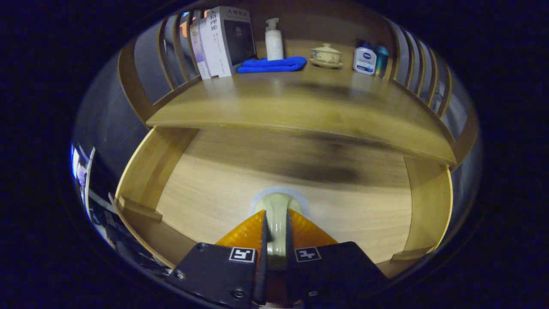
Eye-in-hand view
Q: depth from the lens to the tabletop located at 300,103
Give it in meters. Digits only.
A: 0.138
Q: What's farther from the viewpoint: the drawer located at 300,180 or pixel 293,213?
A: drawer located at 300,180
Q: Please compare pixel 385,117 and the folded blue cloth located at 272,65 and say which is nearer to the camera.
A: pixel 385,117
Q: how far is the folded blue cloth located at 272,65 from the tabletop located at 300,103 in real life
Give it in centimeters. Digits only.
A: 18.5
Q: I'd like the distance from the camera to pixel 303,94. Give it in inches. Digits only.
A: 6.1
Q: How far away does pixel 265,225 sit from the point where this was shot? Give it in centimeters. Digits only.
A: 10.5
